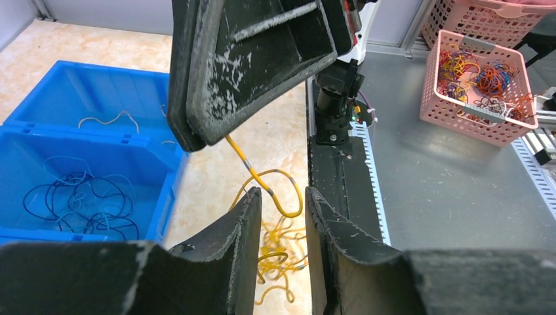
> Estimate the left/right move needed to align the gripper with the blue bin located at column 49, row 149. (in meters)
left: 0.345 m
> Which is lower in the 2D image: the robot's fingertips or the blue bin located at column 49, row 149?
the robot's fingertips
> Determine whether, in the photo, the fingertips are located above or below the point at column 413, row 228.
above
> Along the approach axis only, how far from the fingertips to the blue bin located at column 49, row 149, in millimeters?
194 mm
